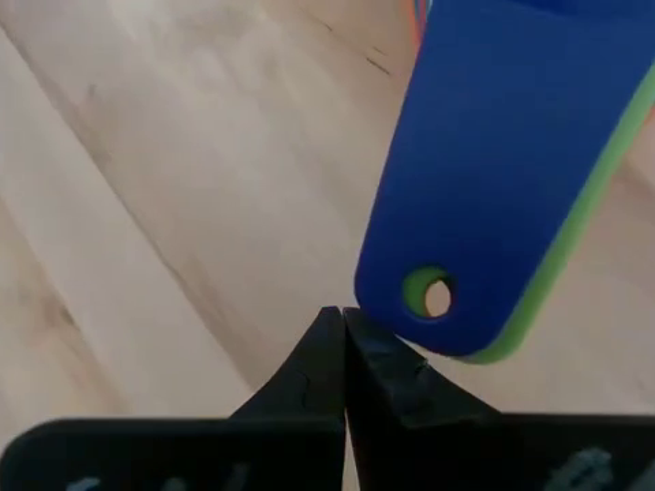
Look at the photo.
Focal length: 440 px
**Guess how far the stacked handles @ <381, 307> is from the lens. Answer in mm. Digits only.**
95

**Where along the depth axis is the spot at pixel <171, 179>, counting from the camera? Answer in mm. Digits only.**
168

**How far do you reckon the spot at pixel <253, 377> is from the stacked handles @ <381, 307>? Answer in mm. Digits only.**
75

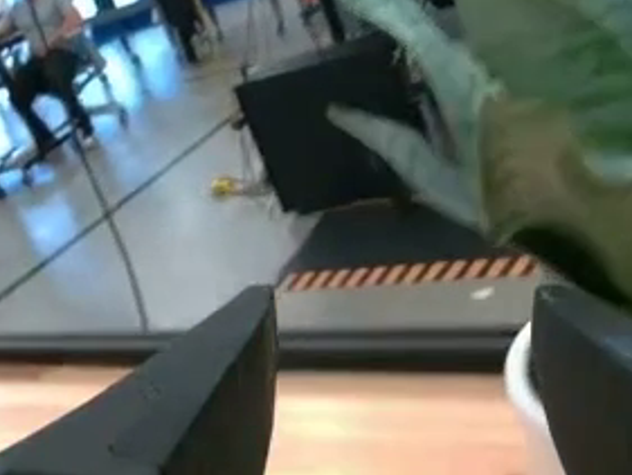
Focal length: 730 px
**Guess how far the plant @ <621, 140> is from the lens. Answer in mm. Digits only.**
191

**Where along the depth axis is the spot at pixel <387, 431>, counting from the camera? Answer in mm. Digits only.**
382

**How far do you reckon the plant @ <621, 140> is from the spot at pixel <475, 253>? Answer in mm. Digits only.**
1996

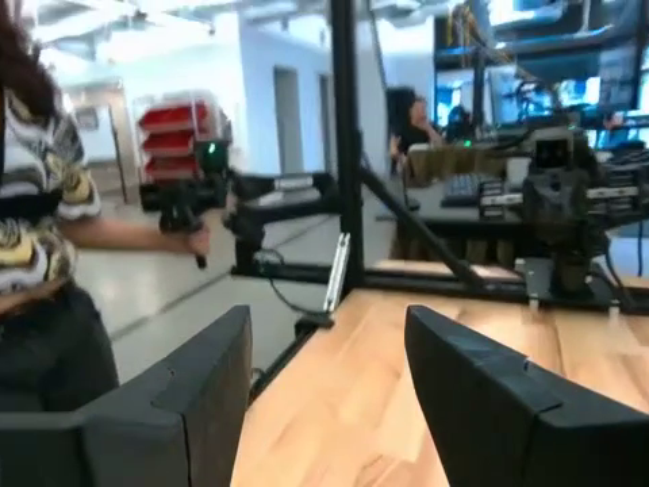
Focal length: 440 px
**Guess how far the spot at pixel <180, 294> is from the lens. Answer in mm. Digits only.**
3280

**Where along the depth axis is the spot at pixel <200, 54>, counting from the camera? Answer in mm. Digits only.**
4798

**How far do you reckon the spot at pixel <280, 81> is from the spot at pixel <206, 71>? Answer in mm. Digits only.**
858

